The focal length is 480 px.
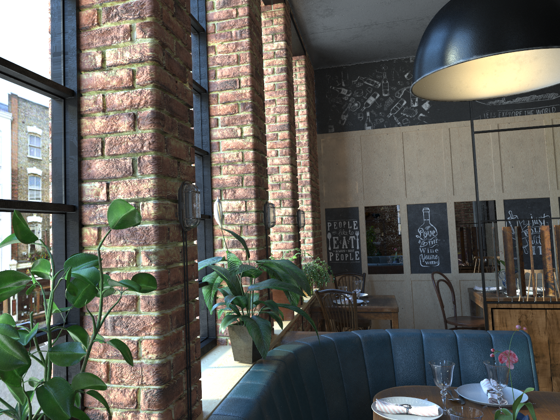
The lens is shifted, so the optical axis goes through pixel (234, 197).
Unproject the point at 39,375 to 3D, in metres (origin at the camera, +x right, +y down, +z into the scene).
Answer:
(-0.51, 0.47, 1.27)

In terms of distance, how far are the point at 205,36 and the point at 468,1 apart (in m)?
1.53

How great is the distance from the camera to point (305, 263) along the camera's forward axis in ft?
15.9

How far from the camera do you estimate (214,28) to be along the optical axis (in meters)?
2.65

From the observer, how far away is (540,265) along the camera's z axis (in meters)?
4.98

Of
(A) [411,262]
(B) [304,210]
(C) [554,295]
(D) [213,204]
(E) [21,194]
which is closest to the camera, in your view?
(E) [21,194]

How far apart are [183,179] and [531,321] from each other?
310cm

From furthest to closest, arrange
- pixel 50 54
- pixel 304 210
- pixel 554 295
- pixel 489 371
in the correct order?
1. pixel 304 210
2. pixel 554 295
3. pixel 489 371
4. pixel 50 54

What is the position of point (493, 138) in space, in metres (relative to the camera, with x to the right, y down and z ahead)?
(2.78, -0.63, 5.16)

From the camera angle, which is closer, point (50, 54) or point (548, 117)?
point (50, 54)

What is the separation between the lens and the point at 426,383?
2.55 m

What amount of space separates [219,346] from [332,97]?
3930mm

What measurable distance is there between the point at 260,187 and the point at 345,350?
99 cm

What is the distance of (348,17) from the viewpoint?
440cm

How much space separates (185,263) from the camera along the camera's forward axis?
1.49 m

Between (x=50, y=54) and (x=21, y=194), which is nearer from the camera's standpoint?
(x=21, y=194)

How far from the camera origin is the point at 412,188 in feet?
17.6

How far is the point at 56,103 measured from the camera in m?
1.40

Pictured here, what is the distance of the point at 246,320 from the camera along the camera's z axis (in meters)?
2.06

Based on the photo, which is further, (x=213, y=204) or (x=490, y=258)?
(x=490, y=258)

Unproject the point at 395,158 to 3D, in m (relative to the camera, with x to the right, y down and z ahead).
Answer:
(1.81, -0.44, 5.43)

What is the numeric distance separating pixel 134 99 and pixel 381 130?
4.57 meters

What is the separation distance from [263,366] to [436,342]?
1079 millimetres
